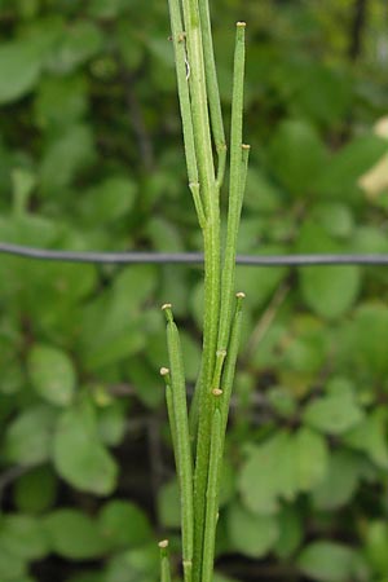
Q: Which is closer to where the photo was taken from, the leaf seen at [118, 318] or the narrow seed pod seen at [232, 358]?
A: The narrow seed pod
Q: how far is it the narrow seed pod seen at [232, 358] to the spot at pixel [88, 361]
A: 13.8 centimeters
Q: Which sits in front relative to the camera, the spot at pixel [75, 300] or the spot at pixel [356, 202]?
A: The spot at pixel [75, 300]
Q: How distant is the spot at pixel [356, 202] from the leaf seen at [118, 318]?
A: 9.6 centimeters
Q: Now find how far the spot at pixel [105, 369] is from the spot at pixel [75, 300].
A: 2.0 centimeters
Q: Guess how far the spot at pixel [105, 369] is from the lens.
A: 35.7 centimeters
